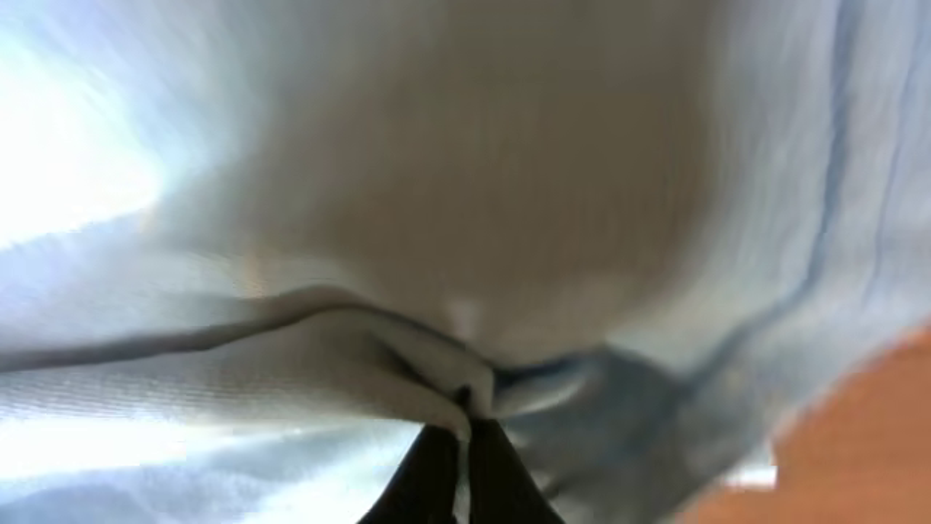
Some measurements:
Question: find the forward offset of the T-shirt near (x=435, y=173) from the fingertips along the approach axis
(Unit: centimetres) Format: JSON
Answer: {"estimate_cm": 2.0}

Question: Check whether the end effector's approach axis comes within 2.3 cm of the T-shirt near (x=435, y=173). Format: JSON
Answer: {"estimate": false}

